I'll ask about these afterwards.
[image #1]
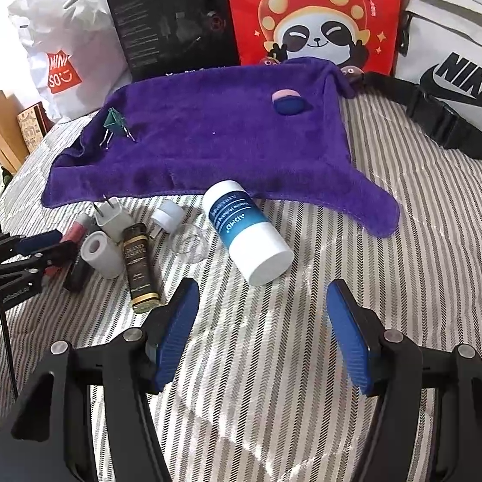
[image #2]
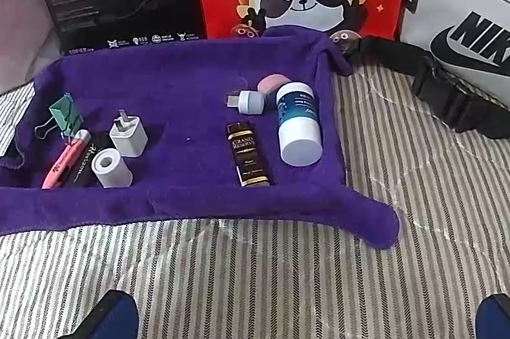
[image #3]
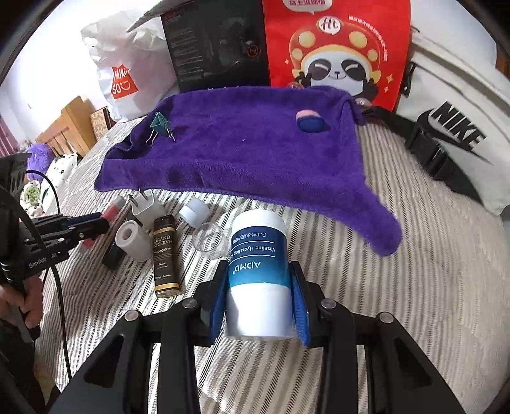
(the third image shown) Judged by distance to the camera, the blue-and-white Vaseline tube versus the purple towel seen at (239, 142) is closer.
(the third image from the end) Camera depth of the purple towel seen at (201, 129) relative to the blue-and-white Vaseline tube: farther.
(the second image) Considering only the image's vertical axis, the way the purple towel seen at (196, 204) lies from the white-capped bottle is down.
